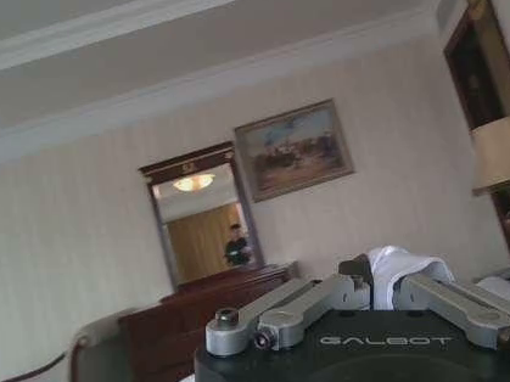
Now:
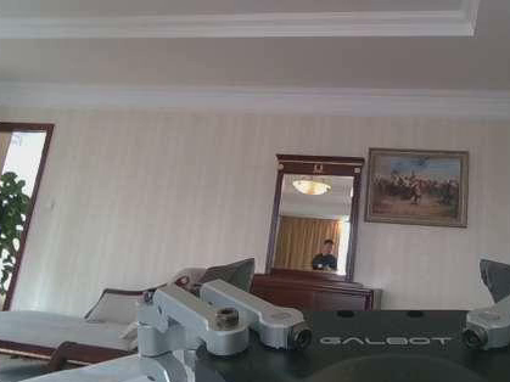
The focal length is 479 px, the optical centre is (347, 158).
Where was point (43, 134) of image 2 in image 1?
out of view
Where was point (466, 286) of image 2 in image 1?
[374, 227]
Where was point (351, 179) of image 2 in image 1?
[227, 166]
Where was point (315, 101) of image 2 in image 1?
[160, 98]
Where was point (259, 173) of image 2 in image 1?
[128, 193]
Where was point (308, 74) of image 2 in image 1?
[139, 73]
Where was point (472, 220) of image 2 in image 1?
[358, 163]
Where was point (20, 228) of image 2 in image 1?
out of view
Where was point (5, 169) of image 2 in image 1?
out of view
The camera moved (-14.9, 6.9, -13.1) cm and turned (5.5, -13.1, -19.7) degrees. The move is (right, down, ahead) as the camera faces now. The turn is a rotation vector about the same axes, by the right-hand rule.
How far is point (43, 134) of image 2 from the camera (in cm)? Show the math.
In image 1: out of view, so can't triangulate
Estimated depth ≈ 464.3 cm
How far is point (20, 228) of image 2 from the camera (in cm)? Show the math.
In image 1: out of view, so can't triangulate
Estimated depth ≈ 471.7 cm
